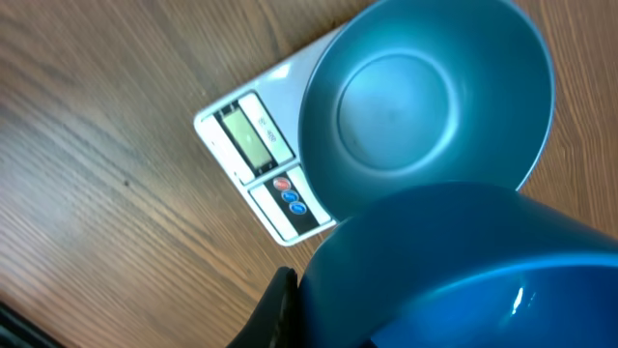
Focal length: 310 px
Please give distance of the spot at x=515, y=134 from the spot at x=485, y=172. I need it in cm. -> About 3.4 centimetres apart.
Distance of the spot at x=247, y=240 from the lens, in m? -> About 0.323 metres.
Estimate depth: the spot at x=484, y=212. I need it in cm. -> Roughly 7.2 centimetres from the viewpoint.
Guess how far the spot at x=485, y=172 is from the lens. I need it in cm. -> The spot at x=485, y=172 sits about 24.1 centimetres away.
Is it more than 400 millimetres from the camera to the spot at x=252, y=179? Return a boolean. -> false
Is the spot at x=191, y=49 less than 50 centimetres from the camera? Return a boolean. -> true
